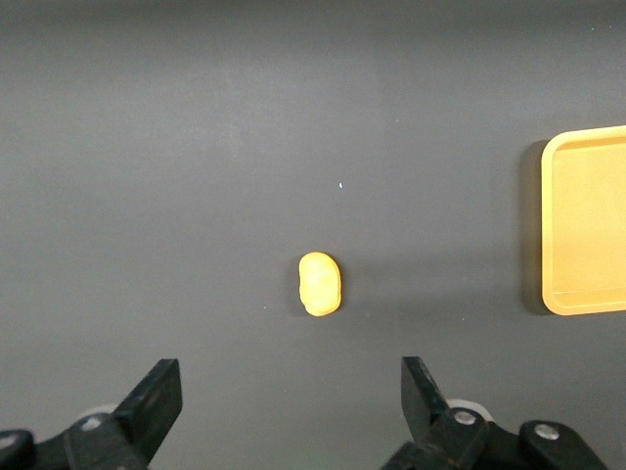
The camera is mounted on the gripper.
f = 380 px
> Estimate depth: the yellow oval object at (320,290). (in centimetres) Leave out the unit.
54.4
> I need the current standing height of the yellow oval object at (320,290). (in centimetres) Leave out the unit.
3.7
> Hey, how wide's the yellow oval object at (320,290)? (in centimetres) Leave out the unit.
5.7
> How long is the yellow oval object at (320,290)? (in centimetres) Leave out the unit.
9.2
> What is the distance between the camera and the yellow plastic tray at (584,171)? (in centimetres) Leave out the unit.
54.0
